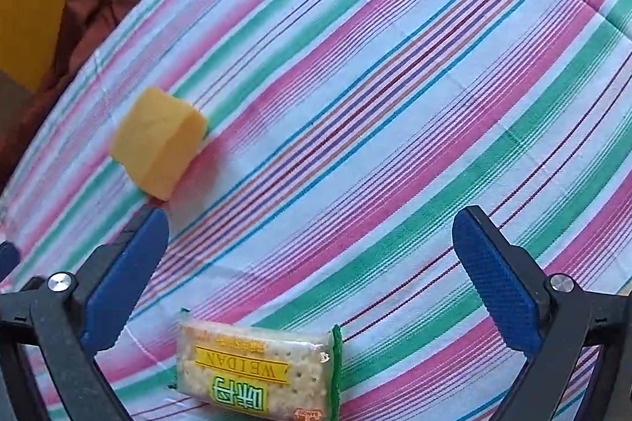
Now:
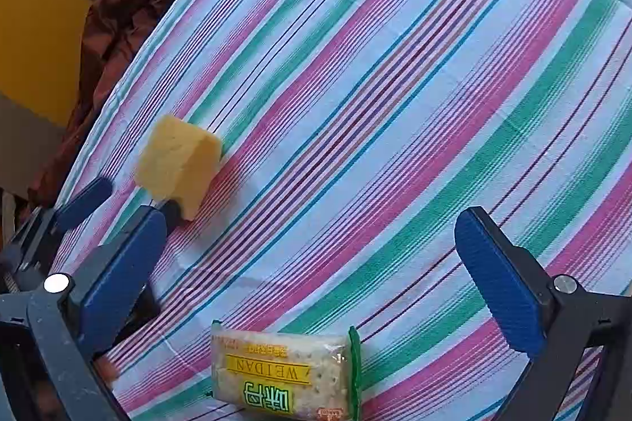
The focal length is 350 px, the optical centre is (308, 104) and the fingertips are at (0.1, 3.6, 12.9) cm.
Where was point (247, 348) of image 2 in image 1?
[220, 341]
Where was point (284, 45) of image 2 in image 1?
[285, 29]
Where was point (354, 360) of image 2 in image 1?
[335, 360]
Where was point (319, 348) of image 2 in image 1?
[300, 346]
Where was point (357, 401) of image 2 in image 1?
[336, 403]
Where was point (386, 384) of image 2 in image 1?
[367, 385]
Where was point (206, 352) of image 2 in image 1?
[169, 341]
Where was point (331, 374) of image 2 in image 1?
[311, 373]
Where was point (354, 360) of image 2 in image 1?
[335, 359]
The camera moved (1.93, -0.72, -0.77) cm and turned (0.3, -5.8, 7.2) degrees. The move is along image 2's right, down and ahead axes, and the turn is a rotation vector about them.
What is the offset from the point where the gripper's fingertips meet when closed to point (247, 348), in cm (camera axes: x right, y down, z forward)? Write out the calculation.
Same point in image 1: (220, 341)
Lens distortion: significant, but it mostly cancels in the depth
Without the rotation = (220, 341) rotated by (-0.3, 5.8, -7.2) degrees = (286, 347)
Disparity in x = 286 - 247 = 39 px
Pixels from centre = 286 - 308 = -22 px
Depth = (focal length × move right - pixels from centre × move ahead) / disparity = (350 × 1.93 - (-22) × (-0.77)) / 39 = (675.5 - 16.94) / 39 = 658.56 / 39 = 16.9 cm
Right of the camera ≈ -3.6 cm
Down from the camera ≈ 14.5 cm
From the fingertips = (right, down, depth) - fingertips = (-3.6, 14.5, 16.9) - (0.1, 3.6, 12.9) = (-3.7, 10.9, 4.0) cm
Between the fingers? no
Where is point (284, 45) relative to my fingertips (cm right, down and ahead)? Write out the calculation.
Same point in image 1: (285, 29)
Lens distortion: small
Without the rotation = (285, 29) rotated by (-0.3, 5.8, -7.2) degrees = (311, 32)
Disparity in x = 311 - 284 = 27 px
Pixels from centre = 311 - 308 = 3 px
Depth = (focal length × move right - pixels from centre × move ahead) / disparity = (350 × 1.93 - 3 × (-0.77)) / 27 = (675.5 - (-2.31)) / 27 = 677.81 / 27 = 25.1 cm
Right of the camera = (x - centre x) × depth / focal length = (284 - 308) × 25.1 / 350 = -1.7 cm
Down from the camera = (y - centre y) × depth / focal length = (45 - 104) × 25.1 / 350 = -4.2 cm
From the fingertips = (right, down, depth) - fingertips = (-1.7, -4.2, 25.1) - (0.1, 3.6, 12.9) = (-1.8, -7.8, 12.2) cm
Between the fingers? no
